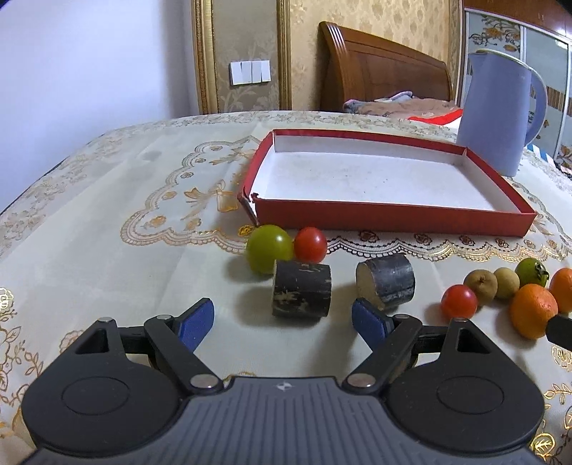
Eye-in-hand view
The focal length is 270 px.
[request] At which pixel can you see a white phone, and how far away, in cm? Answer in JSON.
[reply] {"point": null, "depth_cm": null}
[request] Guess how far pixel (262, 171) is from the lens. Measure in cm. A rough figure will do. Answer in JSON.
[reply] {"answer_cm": 30}
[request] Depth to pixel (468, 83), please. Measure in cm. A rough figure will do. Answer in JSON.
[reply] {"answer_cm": 246}
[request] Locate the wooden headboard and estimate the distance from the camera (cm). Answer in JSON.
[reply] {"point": [383, 72], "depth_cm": 126}
